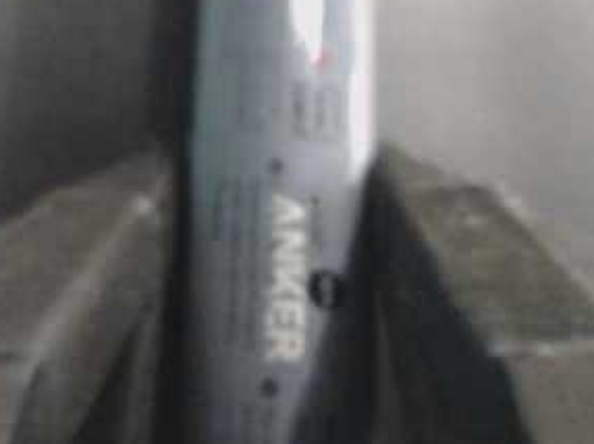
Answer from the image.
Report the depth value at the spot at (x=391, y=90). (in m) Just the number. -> 0.163
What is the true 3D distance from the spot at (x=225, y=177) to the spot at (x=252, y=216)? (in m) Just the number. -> 0.006
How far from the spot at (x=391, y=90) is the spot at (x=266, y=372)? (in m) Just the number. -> 0.041
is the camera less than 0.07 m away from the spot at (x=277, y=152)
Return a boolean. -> False
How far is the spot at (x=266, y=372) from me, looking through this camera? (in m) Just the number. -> 0.142
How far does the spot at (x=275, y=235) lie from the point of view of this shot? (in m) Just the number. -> 0.145
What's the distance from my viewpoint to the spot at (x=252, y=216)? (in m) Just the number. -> 0.146
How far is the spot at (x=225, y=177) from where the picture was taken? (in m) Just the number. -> 0.148
